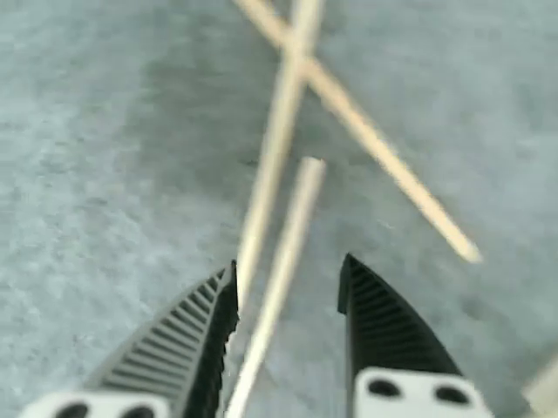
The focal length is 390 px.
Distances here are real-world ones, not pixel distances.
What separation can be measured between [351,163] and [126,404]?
0.110 meters

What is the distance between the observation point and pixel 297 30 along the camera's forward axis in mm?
142

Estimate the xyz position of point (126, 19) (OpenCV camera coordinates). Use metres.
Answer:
(-0.058, -0.074, 0.152)

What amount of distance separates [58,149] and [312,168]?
0.108 metres

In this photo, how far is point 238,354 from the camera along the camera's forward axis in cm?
17.4

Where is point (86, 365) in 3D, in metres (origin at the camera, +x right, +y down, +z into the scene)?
(-0.090, 0.073, 0.188)

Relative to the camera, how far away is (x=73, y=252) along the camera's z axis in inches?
6.97

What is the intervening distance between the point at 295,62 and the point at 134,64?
0.208 feet

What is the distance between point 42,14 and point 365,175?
0.469ft

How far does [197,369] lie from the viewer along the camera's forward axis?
83 mm

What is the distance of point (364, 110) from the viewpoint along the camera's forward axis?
14.5 cm

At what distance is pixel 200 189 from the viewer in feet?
0.529

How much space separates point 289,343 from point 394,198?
76mm

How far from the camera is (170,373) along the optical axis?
0.269ft

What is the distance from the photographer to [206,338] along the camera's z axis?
0.093 metres

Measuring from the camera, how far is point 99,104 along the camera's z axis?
0.161 m

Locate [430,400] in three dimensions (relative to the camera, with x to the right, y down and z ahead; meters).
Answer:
(0.027, 0.033, 0.070)
